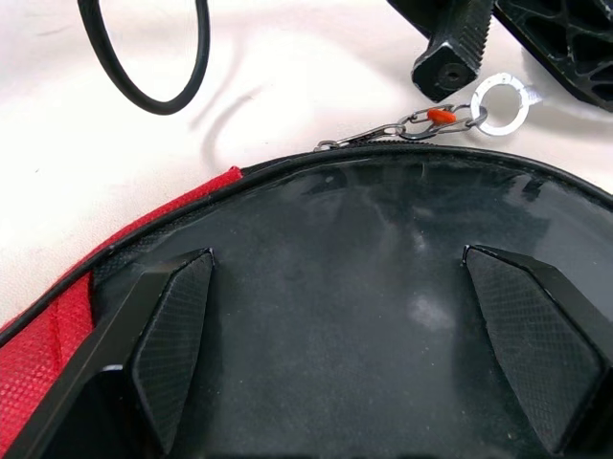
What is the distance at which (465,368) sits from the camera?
90 millimetres

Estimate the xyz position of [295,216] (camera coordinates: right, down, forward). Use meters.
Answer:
(-0.002, -0.004, 0.111)

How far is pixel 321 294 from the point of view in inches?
3.94

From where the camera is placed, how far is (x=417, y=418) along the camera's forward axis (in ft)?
0.28

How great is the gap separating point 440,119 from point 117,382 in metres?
0.13

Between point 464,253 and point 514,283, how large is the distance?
0.03 meters

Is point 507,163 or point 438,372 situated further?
point 507,163

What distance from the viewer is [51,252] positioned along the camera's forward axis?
114 mm

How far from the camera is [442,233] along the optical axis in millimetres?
112

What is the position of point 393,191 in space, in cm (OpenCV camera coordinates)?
(2.9, -1.2, 11.9)

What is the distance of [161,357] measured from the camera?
0.219 ft

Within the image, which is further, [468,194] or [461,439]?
[468,194]

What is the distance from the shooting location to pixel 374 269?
0.344ft

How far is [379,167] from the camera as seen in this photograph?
122 mm

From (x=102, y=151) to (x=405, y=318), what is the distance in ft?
0.40

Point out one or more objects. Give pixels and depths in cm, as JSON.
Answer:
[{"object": "paddle", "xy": [383, 316], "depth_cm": 9.7}]

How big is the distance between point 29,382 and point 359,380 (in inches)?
2.82
